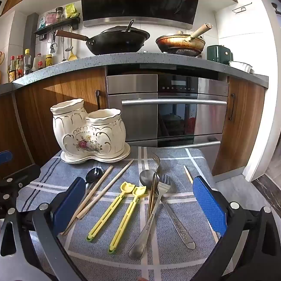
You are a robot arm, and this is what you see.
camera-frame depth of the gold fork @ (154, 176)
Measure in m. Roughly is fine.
0.26 metres

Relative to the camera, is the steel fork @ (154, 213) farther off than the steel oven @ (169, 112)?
no

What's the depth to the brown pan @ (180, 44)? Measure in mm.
579 millimetres

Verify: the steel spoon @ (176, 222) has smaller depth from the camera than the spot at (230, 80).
yes

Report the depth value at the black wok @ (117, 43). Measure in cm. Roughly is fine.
54 centimetres

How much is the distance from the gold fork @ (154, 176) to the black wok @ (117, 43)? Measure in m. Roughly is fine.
0.65 metres

